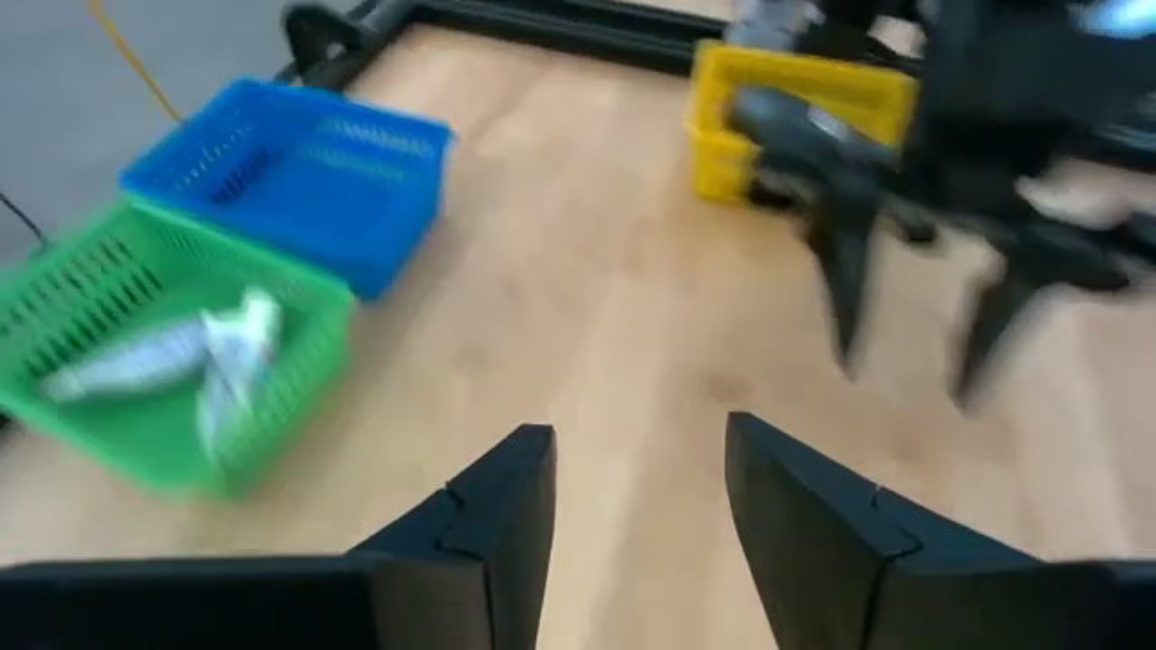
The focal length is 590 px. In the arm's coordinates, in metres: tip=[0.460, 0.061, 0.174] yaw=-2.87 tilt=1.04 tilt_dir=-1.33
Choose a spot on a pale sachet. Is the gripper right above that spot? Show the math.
Pale sachet: pixel (183, 352)
Going straight down, the gripper lands at: (585, 639)
Error right in the image ≈ -0.204 m
Error up in the image ≈ 0.121 m
Image right, in the arm's axes = (cos(yaw), sin(yaw)) = (cos(-2.87), sin(-2.87)) = (-0.963, -0.268)
Image up, in the arm's axes = (-sin(yaw), cos(yaw)) = (0.268, -0.963)
Move = error right * image right + error up * image up = -0.204 * (-0.963, -0.268) + 0.121 * (0.268, -0.963) = (0.229, -0.062) m
Target = tip + move = (0.460, 0.061) + (0.229, -0.062) = (0.689, -0.001) m
Length of the move = sqrt(0.229^2 + (-0.062)^2) = 0.237 m
Lined up (within 0.02 m)? 0.237 >= 0.02, so no
